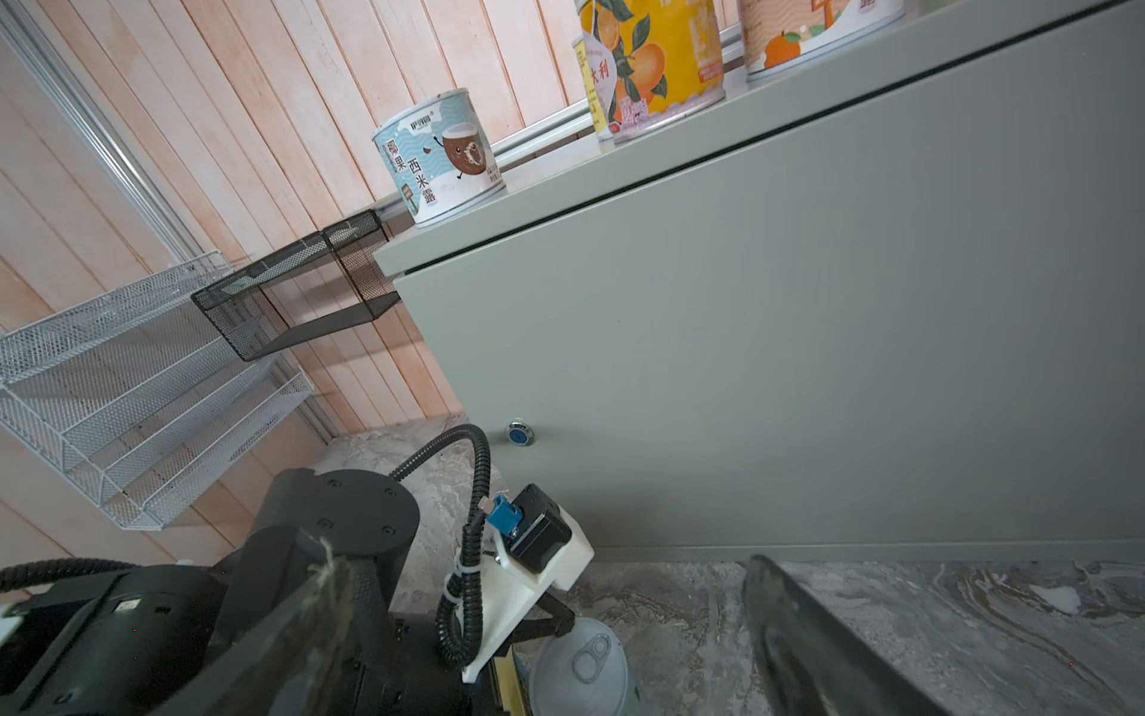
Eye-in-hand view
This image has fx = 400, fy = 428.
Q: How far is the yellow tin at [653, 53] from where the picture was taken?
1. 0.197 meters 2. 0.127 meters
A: 1
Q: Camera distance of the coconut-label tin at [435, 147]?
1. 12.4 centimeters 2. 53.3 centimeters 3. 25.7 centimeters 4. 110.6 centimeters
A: 3
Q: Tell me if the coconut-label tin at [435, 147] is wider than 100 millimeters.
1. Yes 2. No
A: 2
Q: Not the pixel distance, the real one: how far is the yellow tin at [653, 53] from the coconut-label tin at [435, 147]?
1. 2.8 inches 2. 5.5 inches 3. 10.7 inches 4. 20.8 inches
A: 2
